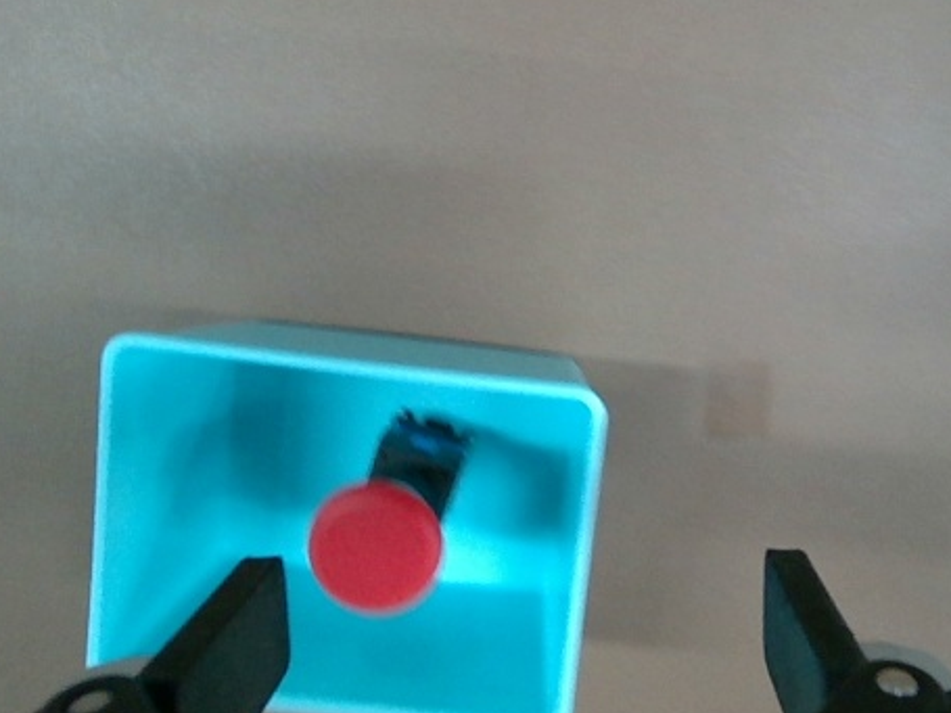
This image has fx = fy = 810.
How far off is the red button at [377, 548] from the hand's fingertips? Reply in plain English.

roughly 7.6 centimetres

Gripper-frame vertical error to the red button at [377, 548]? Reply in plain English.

Move 2.1 centimetres down.

